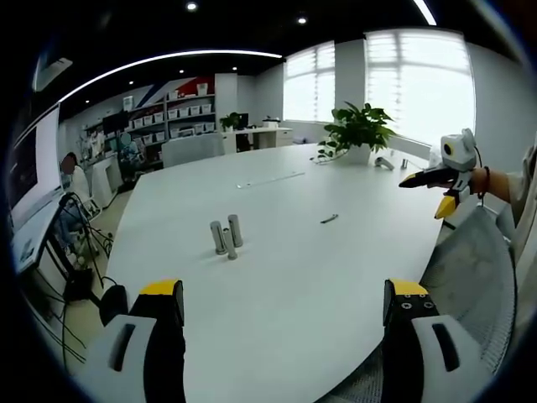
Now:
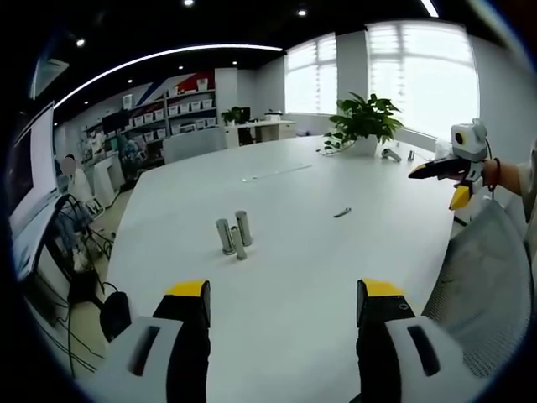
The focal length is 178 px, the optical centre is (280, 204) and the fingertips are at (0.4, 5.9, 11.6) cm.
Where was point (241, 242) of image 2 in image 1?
[233, 243]
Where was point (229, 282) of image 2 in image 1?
[220, 281]
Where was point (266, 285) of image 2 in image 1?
[254, 282]
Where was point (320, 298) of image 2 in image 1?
[306, 298]
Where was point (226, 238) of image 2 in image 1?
[219, 239]
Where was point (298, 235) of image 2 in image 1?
[287, 239]
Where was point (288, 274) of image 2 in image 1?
[275, 273]
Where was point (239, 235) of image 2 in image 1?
[230, 236]
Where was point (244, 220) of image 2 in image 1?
[235, 223]
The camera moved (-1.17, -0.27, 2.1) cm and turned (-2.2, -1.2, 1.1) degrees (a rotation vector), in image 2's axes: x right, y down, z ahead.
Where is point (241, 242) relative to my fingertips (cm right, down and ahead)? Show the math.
In image 1: (233, 243)
Lens distortion: small
Without the rotation = (233, 243) rotated by (2.2, 1.2, -1.1) degrees = (238, 237)
Shift in y = 237 − 242 = -5 px, too small to triangulate
Estimated depth ≈ 27.8 cm
Right of the camera ≈ -6.3 cm
Down from the camera ≈ 6.1 cm
Offset = (right, down, depth) − fingertips = (-6.3, 6.1, 27.8) − (0.4, 5.9, 11.6) = (-6.7, 0.2, 16.2) cm
If I closed now, would that point be between the fingertips? no
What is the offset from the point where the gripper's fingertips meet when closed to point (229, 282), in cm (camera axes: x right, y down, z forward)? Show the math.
In image 1: (220, 281)
Lens distortion: too large to triangulate
Estimated depth ≈ 24.6 cm
Right of the camera ≈ -7.9 cm
Down from the camera ≈ 11.9 cm
Offset = (right, down, depth) − fingertips = (-7.9, 11.9, 24.6) − (0.4, 5.9, 11.6) = (-8.3, 6.0, 13.0) cm
If I closed now, would that point be between the fingertips? no
